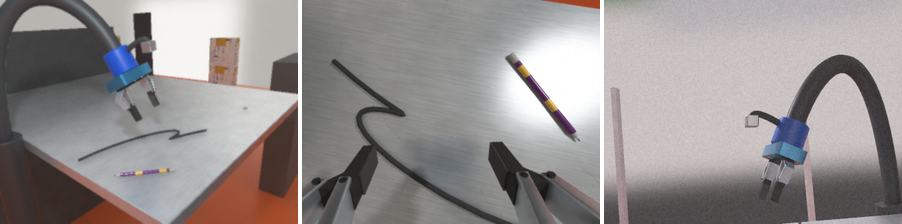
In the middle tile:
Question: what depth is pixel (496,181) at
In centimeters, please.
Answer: 23.3cm

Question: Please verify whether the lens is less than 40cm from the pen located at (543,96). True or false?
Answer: true

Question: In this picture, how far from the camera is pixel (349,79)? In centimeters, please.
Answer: 23.9cm

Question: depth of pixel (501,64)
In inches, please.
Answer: 9.7in

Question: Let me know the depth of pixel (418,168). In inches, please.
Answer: 9.1in

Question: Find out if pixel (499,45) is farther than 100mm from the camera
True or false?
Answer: true

